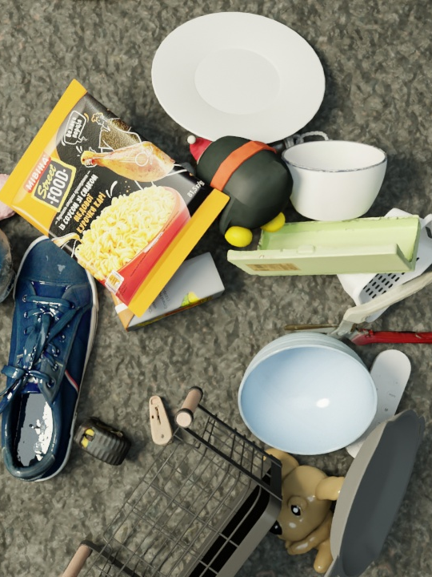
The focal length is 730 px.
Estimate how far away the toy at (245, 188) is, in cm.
80.6
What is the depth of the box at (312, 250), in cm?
81.0
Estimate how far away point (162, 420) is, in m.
0.867
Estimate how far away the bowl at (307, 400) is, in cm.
83.3
